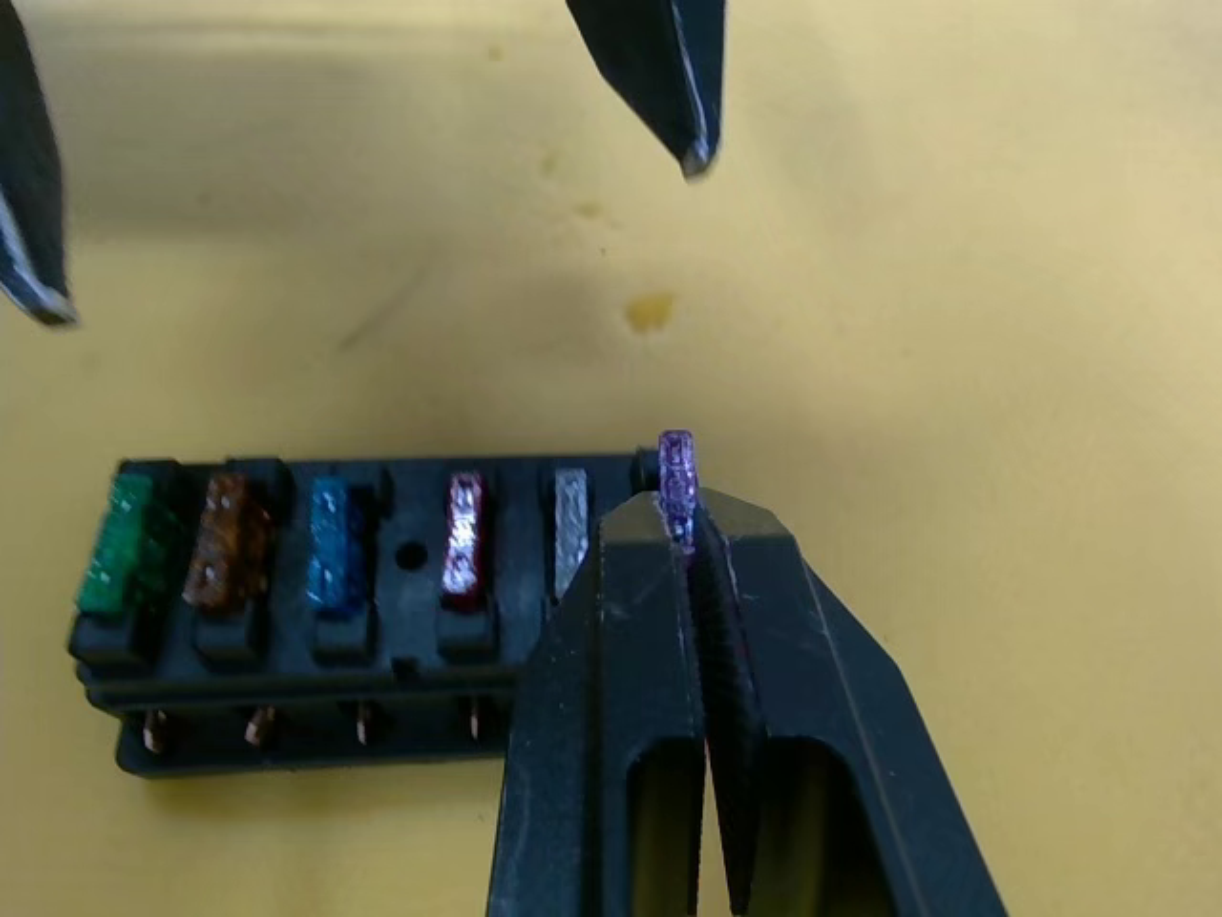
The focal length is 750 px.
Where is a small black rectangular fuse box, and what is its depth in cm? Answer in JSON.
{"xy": [270, 621], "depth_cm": 10.3}
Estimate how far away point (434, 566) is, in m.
0.108
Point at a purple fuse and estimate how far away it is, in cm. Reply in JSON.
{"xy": [676, 447], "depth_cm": 10.6}
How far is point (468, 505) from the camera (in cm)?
10.8
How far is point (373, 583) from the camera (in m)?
0.107
